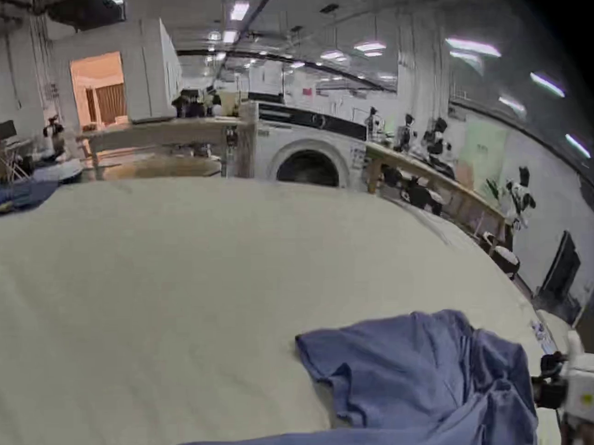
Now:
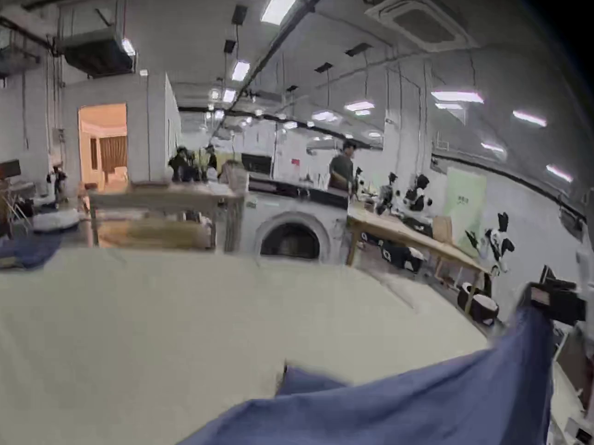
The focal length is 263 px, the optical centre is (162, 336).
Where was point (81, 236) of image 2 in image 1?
[84, 181]
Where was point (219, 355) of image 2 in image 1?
[242, 270]
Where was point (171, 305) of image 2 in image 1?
[182, 224]
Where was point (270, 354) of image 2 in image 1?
[300, 270]
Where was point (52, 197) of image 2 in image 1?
[51, 150]
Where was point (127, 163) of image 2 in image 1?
[127, 110]
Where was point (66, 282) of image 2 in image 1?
[65, 215]
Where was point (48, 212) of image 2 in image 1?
[48, 166]
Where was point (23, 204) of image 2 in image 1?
[22, 161]
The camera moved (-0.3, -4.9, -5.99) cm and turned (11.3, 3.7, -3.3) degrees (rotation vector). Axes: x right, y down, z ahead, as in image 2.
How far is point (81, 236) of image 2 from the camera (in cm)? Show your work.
In image 1: (84, 181)
Lens distortion: too large to triangulate
Estimated depth ≈ 318.7 cm
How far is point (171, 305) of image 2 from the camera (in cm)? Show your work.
In image 1: (182, 224)
Lens distortion: too large to triangulate
Estimated depth ≈ 57.4 cm
